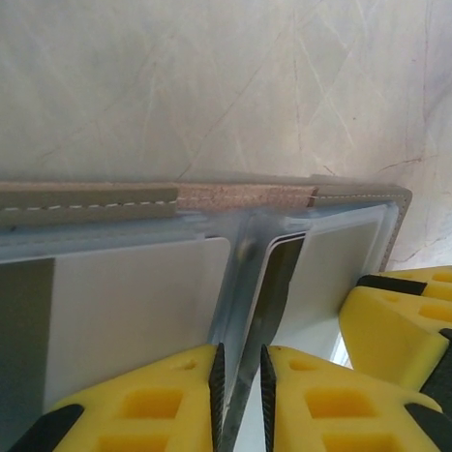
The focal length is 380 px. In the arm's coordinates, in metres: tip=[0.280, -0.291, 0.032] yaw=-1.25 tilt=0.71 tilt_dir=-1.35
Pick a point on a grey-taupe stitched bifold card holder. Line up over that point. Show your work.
Grey-taupe stitched bifold card holder: at (73, 285)
Spot straight below the gripper: (234, 356)
Gap right in the picture ≈ -0.030 m
Gap up in the picture ≈ 0.039 m
Picture right, in the arm's axes = (cos(yaw), sin(yaw)) = (cos(-1.25), sin(-1.25)) = (0.315, -0.949)
Picture up, in the arm's axes = (-sin(yaw), cos(yaw)) = (0.949, 0.315)
Move = gap right · picture right + gap up · picture up = -0.030 · (0.315, -0.949) + 0.039 · (0.949, 0.315) = (0.028, 0.041) m
New position = tip + move = (0.280, -0.291) + (0.028, 0.041) = (0.308, -0.250) m
Distance to move = √(0.028² + 0.041²) = 0.050 m
Lined up before moving (within 0.02 m)? 0.050 ≥ 0.02, so no
